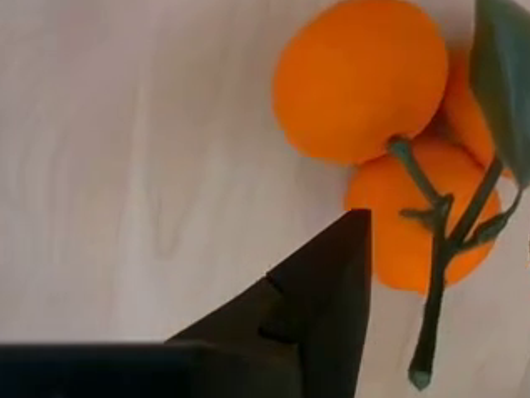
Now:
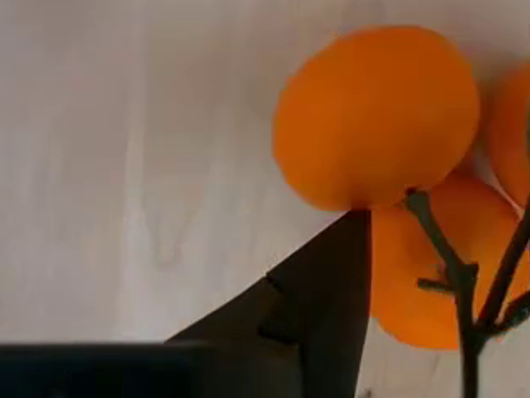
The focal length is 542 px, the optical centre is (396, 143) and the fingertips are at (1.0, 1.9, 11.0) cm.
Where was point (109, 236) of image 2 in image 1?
[112, 229]
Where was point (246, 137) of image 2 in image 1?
[241, 131]
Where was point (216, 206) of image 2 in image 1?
[212, 195]
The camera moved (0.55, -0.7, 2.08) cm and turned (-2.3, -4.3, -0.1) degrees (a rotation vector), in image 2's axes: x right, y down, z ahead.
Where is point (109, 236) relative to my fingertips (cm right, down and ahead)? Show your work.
Same point in image 1: (112, 229)
Lens distortion: small
Without the rotation = (112, 229) rotated by (2.3, 4.3, 0.1) degrees = (163, 204)
Parallax in x = 163 − 109 = 54 px
Pixels from centre = 163 − 396 = -233 px
Depth = (focal length × move right − pixels from centre × move ahead) / parallax = (542 × 0.55 − (-233) × 2.08) / 54 = (298.1 − (-484.64)) / 54 = 782.74 / 54 = 14.5 cm
Right of the camera = (x − centre x) × depth / focal length = (109 − 396) × 14.5 / 542 = -7.7 cm
Down from the camera = (y − centre y) × depth / focal length = (236 − 143) × 14.5 / 542 = 2.5 cm
From the fingertips = (right, down, depth) − fingertips = (-7.7, 2.5, 14.5) − (1.0, 1.9, 11.0) = (-8.7, 0.6, 3.5) cm
Would the fingertips close on that exact spot? no
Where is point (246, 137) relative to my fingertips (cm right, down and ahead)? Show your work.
Same point in image 1: (241, 131)
Lens distortion: small
Without the rotation = (241, 131) rotated by (2.3, 4.3, 0.1) degrees = (284, 109)
Parallax in x = 284 − 246 = 38 px
Pixels from centre = 284 − 396 = -112 px
Depth = (focal length × move right − pixels from centre × move ahead) / parallax = (542 × 0.55 − (-112) × 2.08) / 38 = (298.1 − (-232.96)) / 38 = 531.06 / 38 = 14.0 cm
Right of the camera = (x − centre x) × depth / focal length = (246 − 396) × 14.0 / 542 = -3.9 cm
Down from the camera = (y − centre y) × depth / focal length = (137 − 143) × 14.0 / 542 = -0.2 cm
From the fingertips = (right, down, depth) − fingertips = (-3.9, -0.2, 14.0) − (1.0, 1.9, 11.0) = (-4.9, -2.1, 3.0) cm
Would the fingertips close on that exact spot? no
